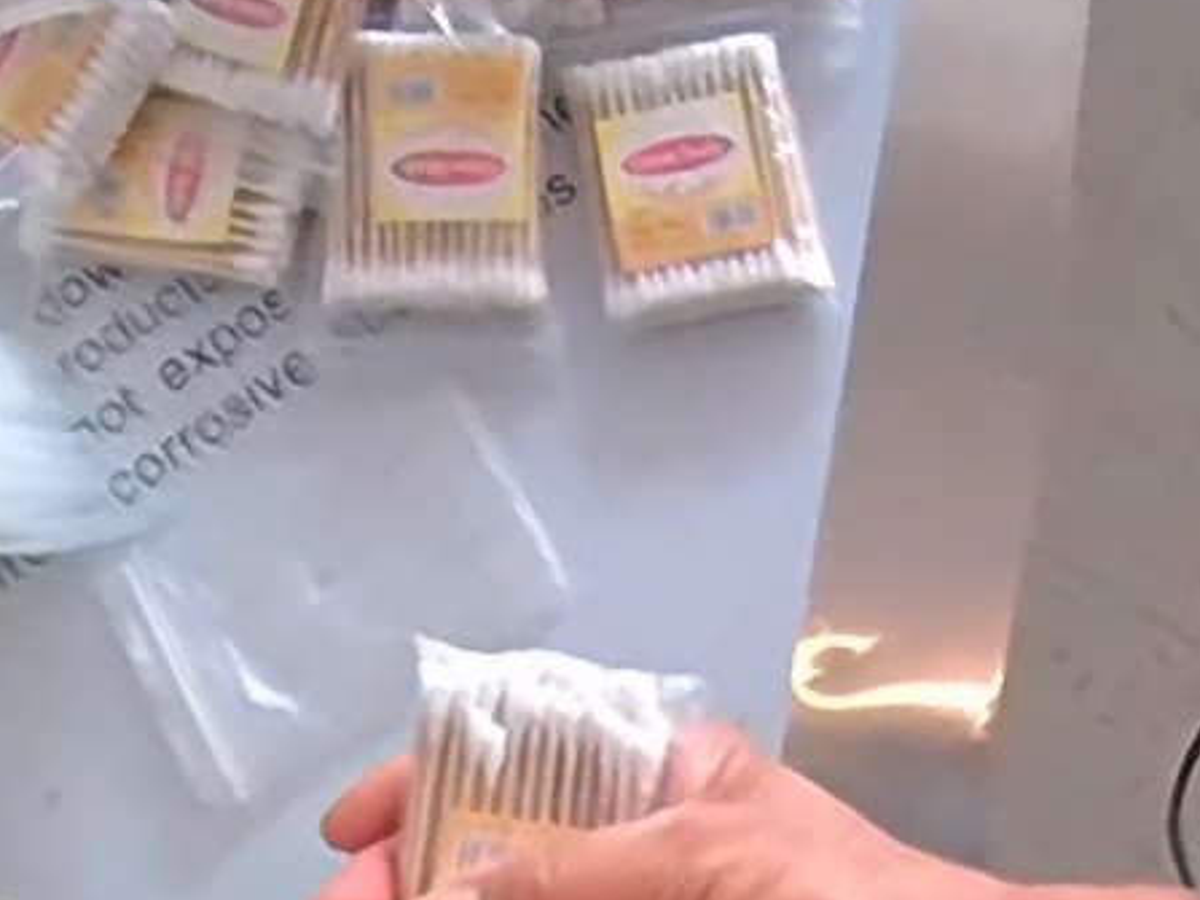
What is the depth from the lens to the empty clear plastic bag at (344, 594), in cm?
42.3
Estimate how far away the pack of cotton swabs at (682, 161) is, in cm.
43.9
